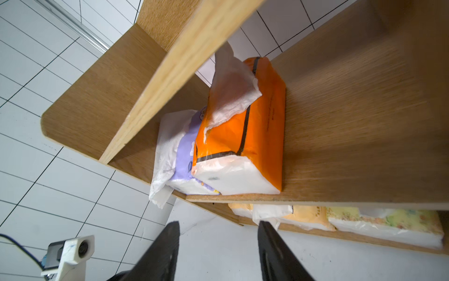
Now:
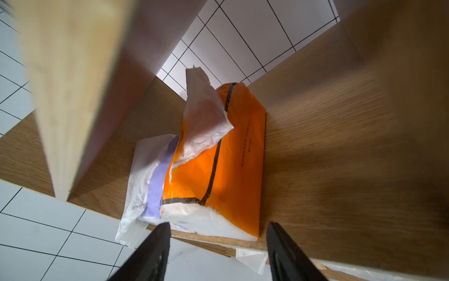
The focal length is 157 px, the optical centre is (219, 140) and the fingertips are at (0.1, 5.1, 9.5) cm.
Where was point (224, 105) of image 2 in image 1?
[252, 75]
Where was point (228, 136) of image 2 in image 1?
[257, 102]
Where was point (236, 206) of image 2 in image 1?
[264, 161]
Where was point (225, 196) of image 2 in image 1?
[257, 150]
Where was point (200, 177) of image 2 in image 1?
[231, 137]
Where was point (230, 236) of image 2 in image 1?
[255, 191]
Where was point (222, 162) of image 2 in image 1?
[252, 124]
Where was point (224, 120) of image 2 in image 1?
[252, 88]
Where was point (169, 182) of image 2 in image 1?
[203, 143]
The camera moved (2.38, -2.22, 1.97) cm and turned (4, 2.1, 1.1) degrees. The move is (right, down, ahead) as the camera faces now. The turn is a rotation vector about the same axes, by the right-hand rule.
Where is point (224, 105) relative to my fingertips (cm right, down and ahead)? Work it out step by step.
Same point in image 1: (252, 75)
Lens distortion: small
Corrected for the turn = (252, 75) rotated by (-4, -2.1, -1.1) degrees = (244, 87)
Shift in x = 244 - 224 = 20 px
Pixels from centre = 244 - 219 = 25 px
Depth = (focal length * move right - pixels from centre * move ahead) / shift = (157 * 2.38 - 25 * 1.97) / 20 = (373.66 - 49.25) / 20 = 324.41 / 20 = 16.2 cm
Right of the camera ~ 0.5 cm
Down from the camera ~ -3.3 cm
Offset = (right, down, depth) - fingertips = (0.5, -3.3, 16.2) - (0.1, 5.1, 9.5) = (0.4, -8.4, 6.7) cm
Would closing now pinch that exact spot? no
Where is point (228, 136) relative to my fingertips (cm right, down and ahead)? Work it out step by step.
Same point in image 1: (257, 102)
Lens distortion: small, but non-square pixels can throw off triangulation
Depth by eye ~ 15.3 cm
Right of the camera = (x - centre x) * depth / focal length = (228 - 219) * 15.3 / 157 = 0.9 cm
Down from the camera = (y - centre y) * depth / focal length = (136 - 140) * 15.3 / 157 = -0.4 cm
Offset = (right, down, depth) - fingertips = (0.9, -0.4, 15.3) - (0.1, 5.1, 9.5) = (0.8, -5.5, 5.8) cm
Would closing now pinch that exact spot? no
